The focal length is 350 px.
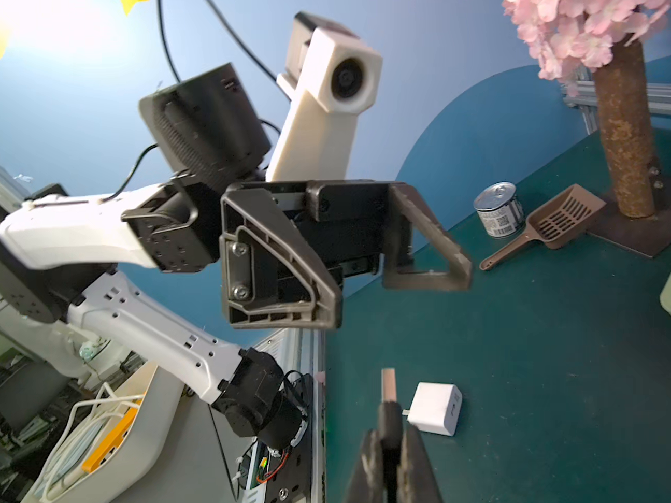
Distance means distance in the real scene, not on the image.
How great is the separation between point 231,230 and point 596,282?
1.511ft

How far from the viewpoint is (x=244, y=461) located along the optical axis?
1.905ft

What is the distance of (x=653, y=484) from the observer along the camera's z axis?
25.0 centimetres

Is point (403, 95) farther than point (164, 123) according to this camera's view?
Yes

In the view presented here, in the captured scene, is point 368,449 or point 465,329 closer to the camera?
point 368,449

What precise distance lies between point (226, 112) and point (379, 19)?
51.6cm

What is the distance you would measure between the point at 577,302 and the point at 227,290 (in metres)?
0.434

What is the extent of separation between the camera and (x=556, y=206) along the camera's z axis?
544 millimetres

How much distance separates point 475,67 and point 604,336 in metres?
0.522

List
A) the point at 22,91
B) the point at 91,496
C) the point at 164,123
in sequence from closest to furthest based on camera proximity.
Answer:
the point at 164,123, the point at 22,91, the point at 91,496

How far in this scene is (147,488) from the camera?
0.700m

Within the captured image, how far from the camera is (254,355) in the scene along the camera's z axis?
0.512 metres

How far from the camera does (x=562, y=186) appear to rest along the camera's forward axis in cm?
59.7

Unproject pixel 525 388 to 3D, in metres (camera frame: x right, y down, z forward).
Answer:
(0.222, 0.149, 0.376)

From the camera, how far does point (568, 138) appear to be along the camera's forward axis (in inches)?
27.41

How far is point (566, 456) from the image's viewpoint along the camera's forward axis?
303 mm

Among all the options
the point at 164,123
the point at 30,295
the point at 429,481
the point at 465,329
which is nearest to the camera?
the point at 429,481

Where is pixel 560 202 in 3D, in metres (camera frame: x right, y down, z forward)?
(0.382, -0.077, 0.540)

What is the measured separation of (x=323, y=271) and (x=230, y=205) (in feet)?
0.179

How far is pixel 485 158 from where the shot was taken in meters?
0.712

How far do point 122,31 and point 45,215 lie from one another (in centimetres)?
38.7

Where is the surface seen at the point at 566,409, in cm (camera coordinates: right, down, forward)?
(24.3, 15.4, 33.2)
